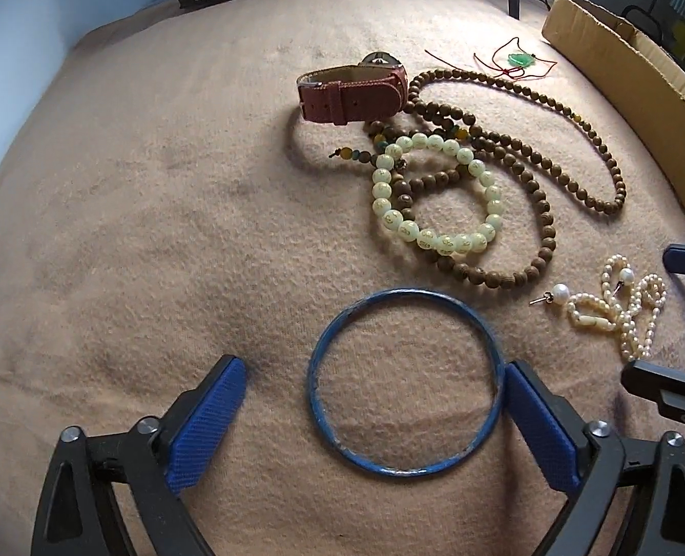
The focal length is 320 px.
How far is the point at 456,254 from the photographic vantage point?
0.119 m

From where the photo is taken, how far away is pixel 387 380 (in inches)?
4.08

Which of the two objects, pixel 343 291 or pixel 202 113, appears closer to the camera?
pixel 343 291

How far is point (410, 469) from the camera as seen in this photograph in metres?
0.092

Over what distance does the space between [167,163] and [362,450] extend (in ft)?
0.548

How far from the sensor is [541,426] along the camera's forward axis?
0.234ft

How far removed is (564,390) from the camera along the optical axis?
0.314 feet

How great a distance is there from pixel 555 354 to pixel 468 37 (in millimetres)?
257

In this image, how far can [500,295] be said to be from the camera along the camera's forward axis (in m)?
0.112

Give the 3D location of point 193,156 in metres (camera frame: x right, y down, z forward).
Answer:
(-0.081, -0.064, 0.147)

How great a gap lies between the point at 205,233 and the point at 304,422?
88mm

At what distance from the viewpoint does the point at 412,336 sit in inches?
4.28

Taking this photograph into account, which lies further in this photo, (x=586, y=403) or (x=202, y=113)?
(x=202, y=113)

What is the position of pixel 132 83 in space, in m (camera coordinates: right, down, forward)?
(-0.191, -0.169, 0.193)

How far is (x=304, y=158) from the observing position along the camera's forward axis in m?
0.141

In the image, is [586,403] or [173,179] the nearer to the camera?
[586,403]

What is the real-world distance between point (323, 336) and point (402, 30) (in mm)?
247
